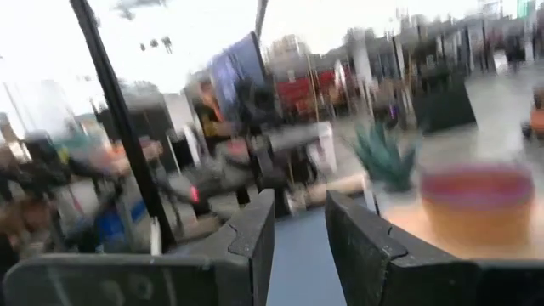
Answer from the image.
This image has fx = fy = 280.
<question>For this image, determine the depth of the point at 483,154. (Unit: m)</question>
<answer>I'd estimate 3.13 meters.</answer>
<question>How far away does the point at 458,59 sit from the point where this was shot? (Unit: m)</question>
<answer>I'd estimate 4.63 meters.</answer>
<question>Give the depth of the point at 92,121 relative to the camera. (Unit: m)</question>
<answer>Roughly 3.17 meters from the viewpoint.</answer>
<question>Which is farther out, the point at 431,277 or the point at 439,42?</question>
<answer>The point at 439,42 is further away.</answer>
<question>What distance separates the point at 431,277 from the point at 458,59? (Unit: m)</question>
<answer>That's roughly 5.80 meters.</answer>
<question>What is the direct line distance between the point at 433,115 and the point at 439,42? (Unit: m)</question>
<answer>About 1.51 meters.</answer>
